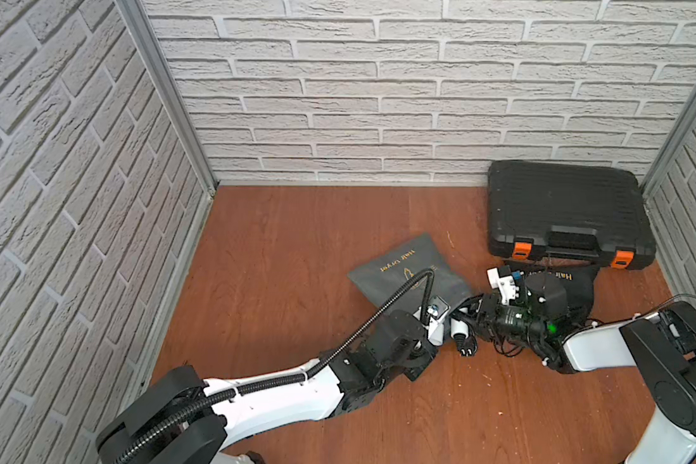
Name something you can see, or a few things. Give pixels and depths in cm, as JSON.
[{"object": "black plastic tool case", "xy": [608, 216], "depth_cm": 106.9}]
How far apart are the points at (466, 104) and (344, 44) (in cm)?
31.2
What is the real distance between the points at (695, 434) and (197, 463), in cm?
51.9
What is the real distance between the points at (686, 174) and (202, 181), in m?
1.224
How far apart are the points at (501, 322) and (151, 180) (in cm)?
79.0
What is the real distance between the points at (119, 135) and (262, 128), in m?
0.330
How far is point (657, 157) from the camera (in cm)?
118.6
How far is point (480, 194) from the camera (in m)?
1.212
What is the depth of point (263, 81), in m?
1.036
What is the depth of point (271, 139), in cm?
115.5
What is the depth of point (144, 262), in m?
0.961
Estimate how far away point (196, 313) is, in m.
0.987
